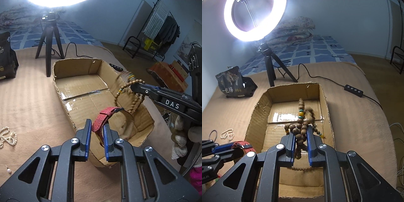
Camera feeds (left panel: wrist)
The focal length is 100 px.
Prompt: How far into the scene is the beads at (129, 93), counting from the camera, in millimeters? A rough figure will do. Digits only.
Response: 255

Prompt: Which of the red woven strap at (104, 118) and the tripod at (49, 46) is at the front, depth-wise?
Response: red woven strap

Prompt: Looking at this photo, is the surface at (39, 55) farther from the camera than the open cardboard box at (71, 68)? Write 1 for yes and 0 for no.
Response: 1

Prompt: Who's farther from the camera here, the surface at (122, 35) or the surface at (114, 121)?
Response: surface at (122, 35)

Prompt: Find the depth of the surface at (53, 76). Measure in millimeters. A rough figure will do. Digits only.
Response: 178

